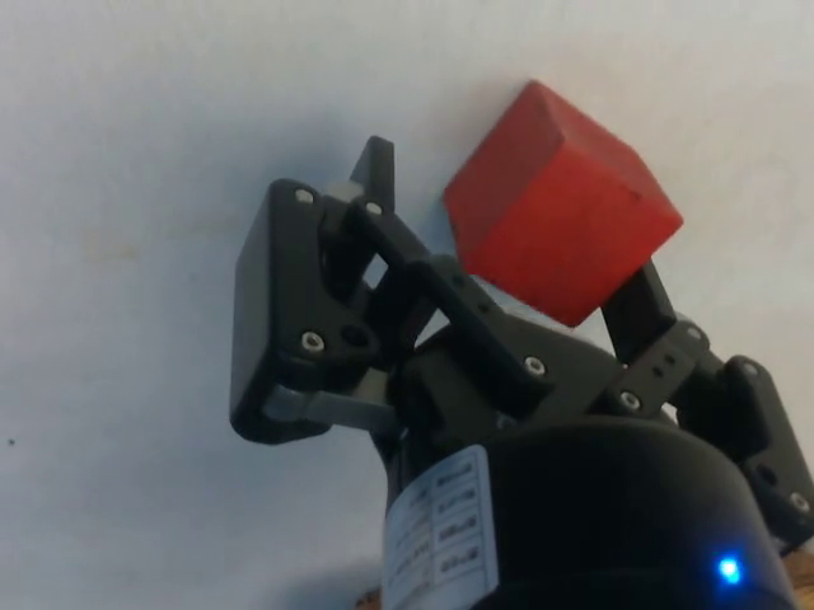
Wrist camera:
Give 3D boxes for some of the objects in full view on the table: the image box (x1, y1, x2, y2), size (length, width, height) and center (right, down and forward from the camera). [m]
1. red cube: [444, 81, 683, 327]; [0.049, 0.046, 0.054]; [0.047, -0.035, 0.249] m

